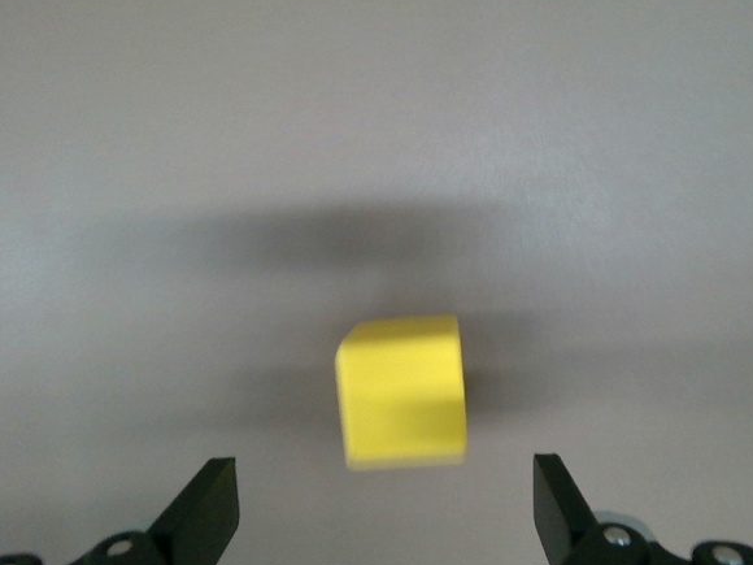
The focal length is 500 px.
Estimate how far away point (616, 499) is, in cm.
25.5
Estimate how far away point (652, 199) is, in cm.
23.7
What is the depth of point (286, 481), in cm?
26.5
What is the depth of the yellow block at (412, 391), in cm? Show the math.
True size ≈ 5.0 cm
Endpoints: (339, 397), (462, 387)
Size in pixels = √((462 − 339)² + (397 − 387)²) = 123 px
Depth = focal length × true size / size in pixels = 500 × 5.0 / 123 = 20.3 cm
